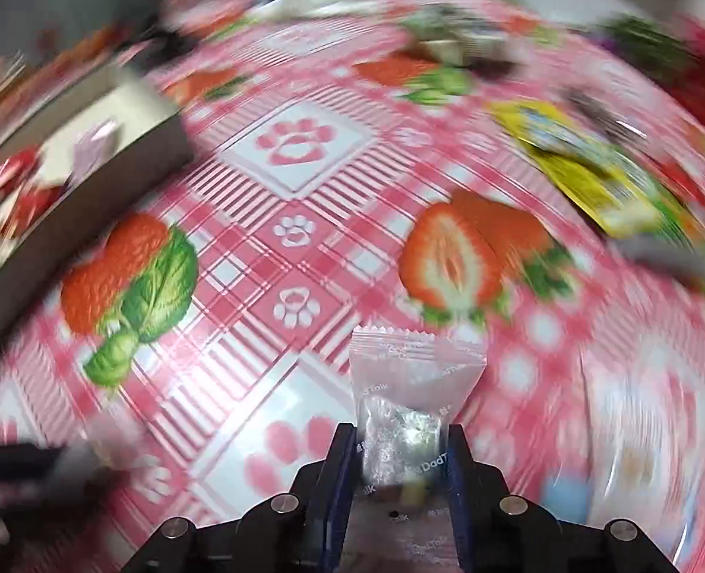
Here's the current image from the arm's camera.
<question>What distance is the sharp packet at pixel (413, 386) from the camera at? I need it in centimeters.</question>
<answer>10.4 cm.</answer>
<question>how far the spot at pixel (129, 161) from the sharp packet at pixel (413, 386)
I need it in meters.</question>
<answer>0.189 m.</answer>
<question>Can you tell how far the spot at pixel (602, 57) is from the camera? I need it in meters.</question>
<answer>0.318 m.</answer>
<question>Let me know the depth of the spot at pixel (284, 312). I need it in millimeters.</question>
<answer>141 mm.</answer>
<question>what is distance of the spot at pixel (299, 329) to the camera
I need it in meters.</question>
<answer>0.137 m.</answer>
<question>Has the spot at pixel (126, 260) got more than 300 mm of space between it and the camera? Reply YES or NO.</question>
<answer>NO.</answer>
